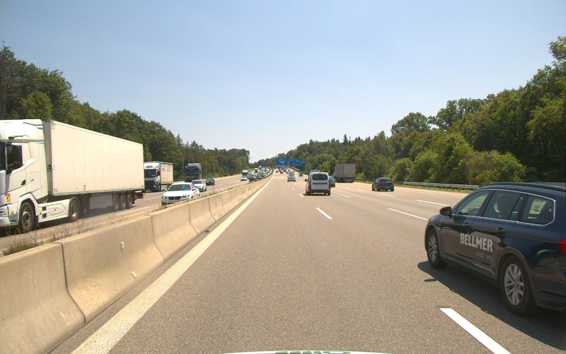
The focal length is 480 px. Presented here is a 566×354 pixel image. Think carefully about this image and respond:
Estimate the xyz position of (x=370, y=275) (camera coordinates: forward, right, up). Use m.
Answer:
(7.38, 1.29, -1.50)

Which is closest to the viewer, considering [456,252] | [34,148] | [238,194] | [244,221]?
[456,252]

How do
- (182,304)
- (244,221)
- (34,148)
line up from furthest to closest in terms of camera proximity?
(34,148) > (244,221) > (182,304)

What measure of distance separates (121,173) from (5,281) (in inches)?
963

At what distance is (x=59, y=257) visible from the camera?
15.4 ft

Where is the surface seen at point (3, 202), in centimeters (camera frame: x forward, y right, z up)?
(1686, -1008, -95)

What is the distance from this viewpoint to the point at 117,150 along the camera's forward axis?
87.6ft

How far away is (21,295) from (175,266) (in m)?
4.04

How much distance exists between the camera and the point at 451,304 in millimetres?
5763

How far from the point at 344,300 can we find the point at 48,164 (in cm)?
1619

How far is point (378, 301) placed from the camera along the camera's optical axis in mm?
5784

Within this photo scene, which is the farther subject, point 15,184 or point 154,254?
point 15,184

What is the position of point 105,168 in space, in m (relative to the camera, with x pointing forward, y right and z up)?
(24.71, -9.43, 0.26)

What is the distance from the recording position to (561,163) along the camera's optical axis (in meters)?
51.2

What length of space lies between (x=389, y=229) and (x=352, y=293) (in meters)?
8.18

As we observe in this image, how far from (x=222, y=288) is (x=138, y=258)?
1575 mm

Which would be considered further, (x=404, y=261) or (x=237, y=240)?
(x=237, y=240)

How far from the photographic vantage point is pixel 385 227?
1479 cm

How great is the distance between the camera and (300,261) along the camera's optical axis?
28.2 feet

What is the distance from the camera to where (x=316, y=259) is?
28.9ft

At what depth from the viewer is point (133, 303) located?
18.7 feet

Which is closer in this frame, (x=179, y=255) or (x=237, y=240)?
(x=179, y=255)

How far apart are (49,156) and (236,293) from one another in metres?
15.4
